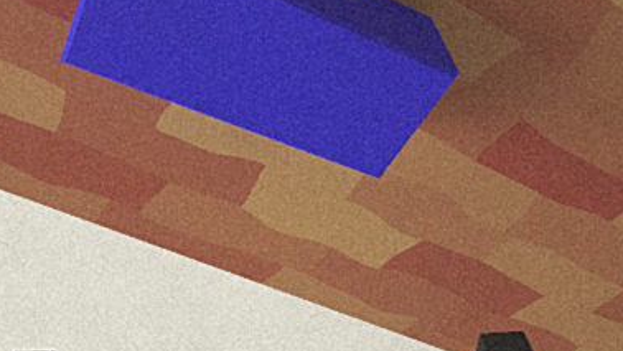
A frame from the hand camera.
Question: Say the depth of the spot at (x=365, y=147). Use metres. Digits only.
Answer: 0.164

Question: How far is the spot at (x=53, y=159) from the block at (x=254, y=33)? Use metres. Digits only.
Answer: 0.093

Question: Could you estimate how far the spot at (x=391, y=114) is from the camera? Use metres. Digits only.
Answer: 0.157

Question: How far apart are the spot at (x=391, y=114) and the spot at (x=22, y=63) in real space, point to point? Use metres. Digits only.
Answer: 0.104

Question: How far into the scene is the block at (x=254, y=33), counting from the camera? Use metres. Digits only.
Answer: 0.140

Question: How far away from the viewer does the spot at (x=32, y=9) sit? Use metres. Digits only.
Answer: 0.164

Question: Checking: how far is the spot at (x=144, y=187) from the spot at (x=365, y=147)? Use metres. Digits only.
Answer: 0.082

